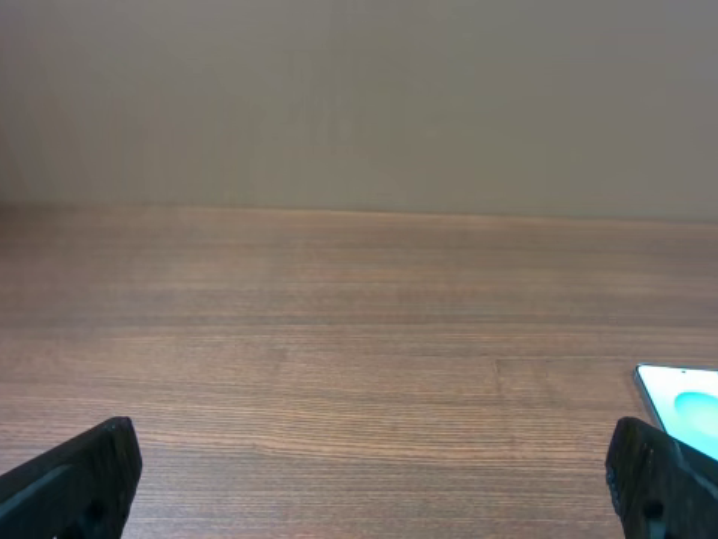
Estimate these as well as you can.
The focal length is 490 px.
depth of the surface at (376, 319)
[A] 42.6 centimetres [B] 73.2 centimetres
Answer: A
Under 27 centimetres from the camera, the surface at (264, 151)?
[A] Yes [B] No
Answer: B
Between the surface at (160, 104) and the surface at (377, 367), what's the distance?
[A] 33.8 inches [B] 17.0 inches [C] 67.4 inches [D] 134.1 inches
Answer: B
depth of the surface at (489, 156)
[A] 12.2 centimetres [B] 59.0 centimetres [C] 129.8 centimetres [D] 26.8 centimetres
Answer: B
